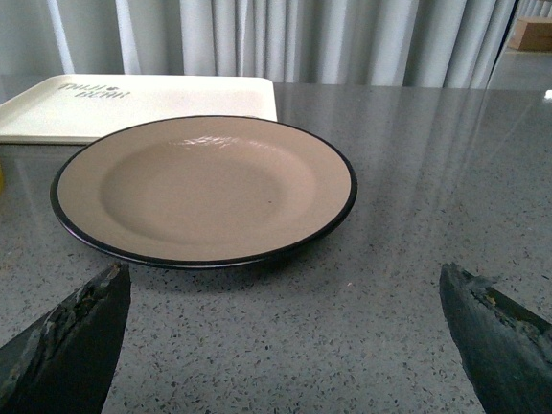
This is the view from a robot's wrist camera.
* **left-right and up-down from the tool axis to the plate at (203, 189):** left by 0.045 m, down by 0.095 m
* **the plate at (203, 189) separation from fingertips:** 0.232 m
